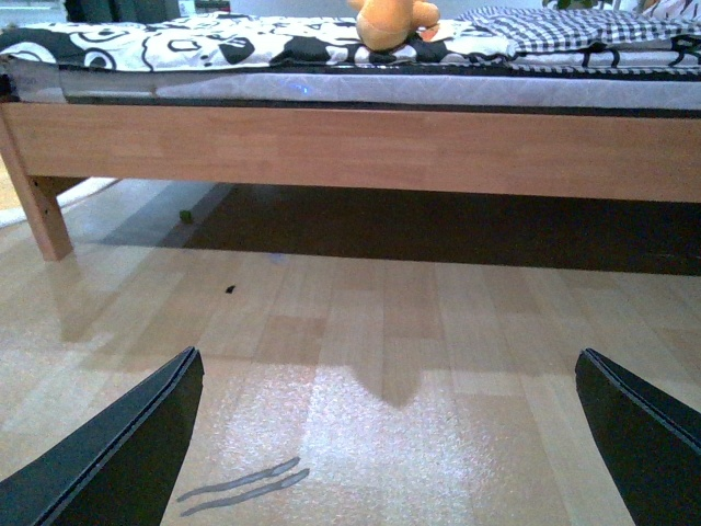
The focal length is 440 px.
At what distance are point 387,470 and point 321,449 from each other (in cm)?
10.9

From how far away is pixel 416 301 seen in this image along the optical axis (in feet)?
3.402

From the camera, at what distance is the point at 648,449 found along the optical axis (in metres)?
0.081

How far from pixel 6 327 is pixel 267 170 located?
0.674 m

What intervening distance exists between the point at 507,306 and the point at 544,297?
106 millimetres

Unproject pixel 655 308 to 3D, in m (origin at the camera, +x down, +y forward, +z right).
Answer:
(0.094, 1.007, 0.710)

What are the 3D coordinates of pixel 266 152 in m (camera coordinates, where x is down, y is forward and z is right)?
(-0.255, 0.964, -0.187)

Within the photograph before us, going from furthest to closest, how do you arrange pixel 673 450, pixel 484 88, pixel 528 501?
pixel 484 88 > pixel 528 501 > pixel 673 450

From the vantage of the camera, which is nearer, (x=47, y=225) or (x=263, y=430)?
(x=263, y=430)

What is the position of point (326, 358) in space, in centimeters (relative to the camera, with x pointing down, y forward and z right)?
(18.3, 87.9, -4.9)

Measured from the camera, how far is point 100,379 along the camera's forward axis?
2.685ft

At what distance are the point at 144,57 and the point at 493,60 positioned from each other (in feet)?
2.416

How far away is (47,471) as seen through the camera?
65 millimetres

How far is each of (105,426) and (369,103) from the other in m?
0.938

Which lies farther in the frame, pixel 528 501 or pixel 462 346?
pixel 462 346

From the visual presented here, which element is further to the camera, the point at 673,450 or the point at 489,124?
the point at 489,124

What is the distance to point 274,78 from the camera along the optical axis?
913 millimetres

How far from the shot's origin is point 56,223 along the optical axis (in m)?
1.163

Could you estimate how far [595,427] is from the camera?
96 mm

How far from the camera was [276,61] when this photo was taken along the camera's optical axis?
35.57 inches

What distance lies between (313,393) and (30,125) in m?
0.888

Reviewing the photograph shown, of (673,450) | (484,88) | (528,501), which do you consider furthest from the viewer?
(484,88)

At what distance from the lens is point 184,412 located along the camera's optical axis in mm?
91
